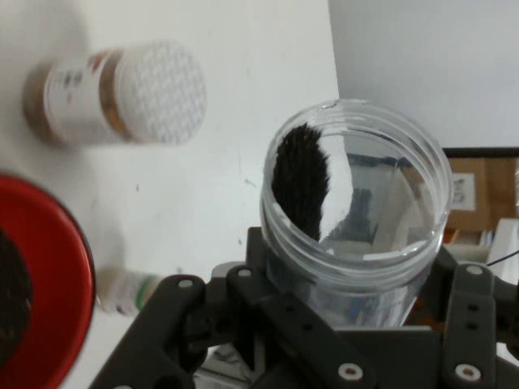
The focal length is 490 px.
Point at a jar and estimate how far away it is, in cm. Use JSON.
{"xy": [141, 93], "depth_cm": 28.6}
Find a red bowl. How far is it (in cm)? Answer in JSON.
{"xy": [49, 239], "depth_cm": 32.5}
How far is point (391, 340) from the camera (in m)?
0.114
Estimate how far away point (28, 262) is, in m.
0.336
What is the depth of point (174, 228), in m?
0.479
